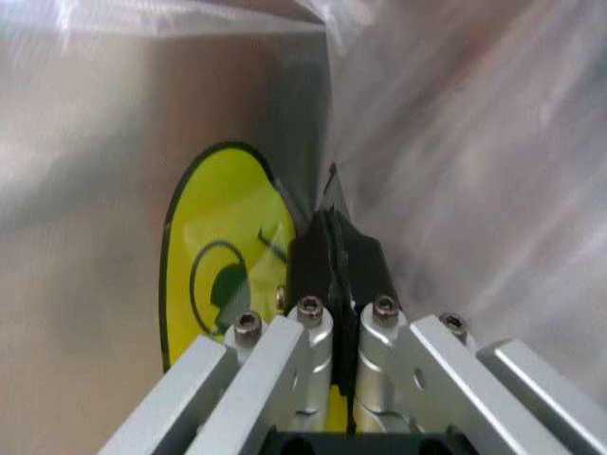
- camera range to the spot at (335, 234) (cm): 12
